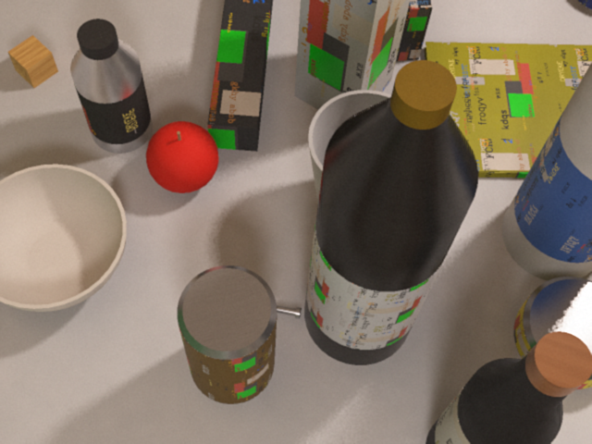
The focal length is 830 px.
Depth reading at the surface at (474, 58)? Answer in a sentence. The distance between the lens and the surface at (474, 58) is 0.786 meters.
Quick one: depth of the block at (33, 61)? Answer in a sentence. Measured from the camera, the block at (33, 61) is 0.742 meters away.
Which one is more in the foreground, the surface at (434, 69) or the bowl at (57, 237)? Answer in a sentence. Of the bowl at (57, 237) and the surface at (434, 69), the one nearer the lens is the surface at (434, 69).
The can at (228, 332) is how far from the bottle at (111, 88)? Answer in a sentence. The distance separating the bottle at (111, 88) and the can at (228, 332) is roughly 0.236 meters.
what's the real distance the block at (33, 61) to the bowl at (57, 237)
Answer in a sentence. Measured in 3D, the distance from the block at (33, 61) to the bowl at (57, 237) is 0.169 meters.
